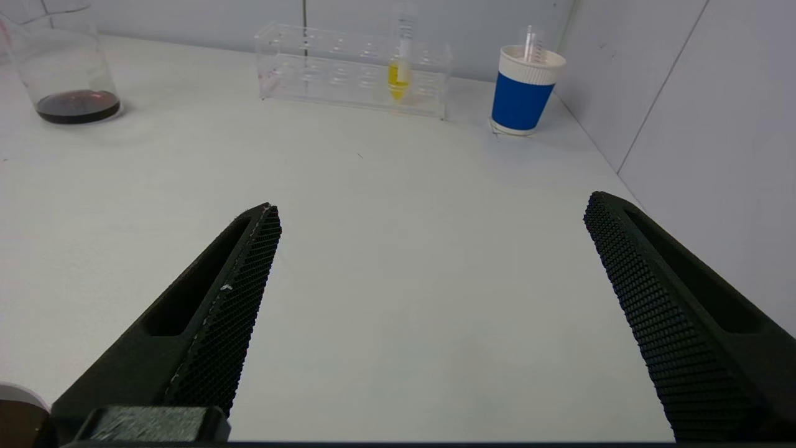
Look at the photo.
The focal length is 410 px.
Input: Confirm or deny: the cup @ (526, 78) is wider than 91 mm.
Output: No
Input: Depth estimate for the cup @ (526, 78), please. Use mm.
Output: 460 mm
